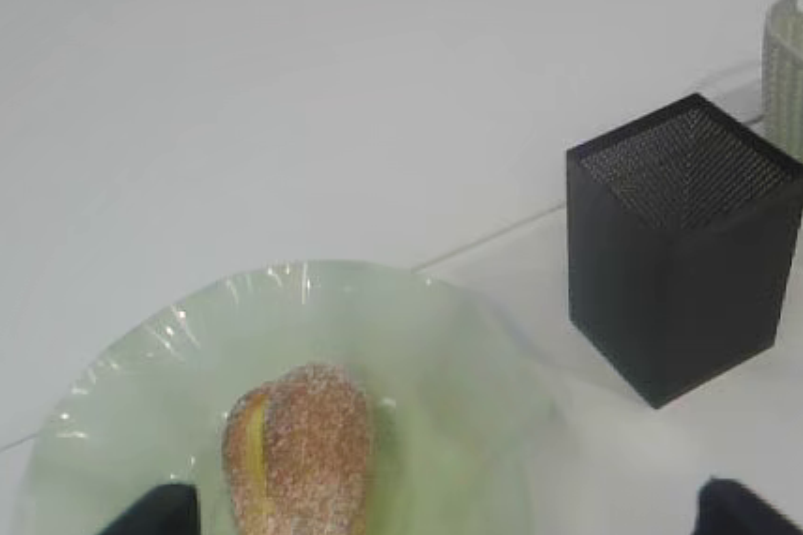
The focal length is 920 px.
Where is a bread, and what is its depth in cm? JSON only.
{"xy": [299, 432], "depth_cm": 36.7}
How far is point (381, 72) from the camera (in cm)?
65.7
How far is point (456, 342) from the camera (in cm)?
41.9
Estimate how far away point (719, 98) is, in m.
0.59
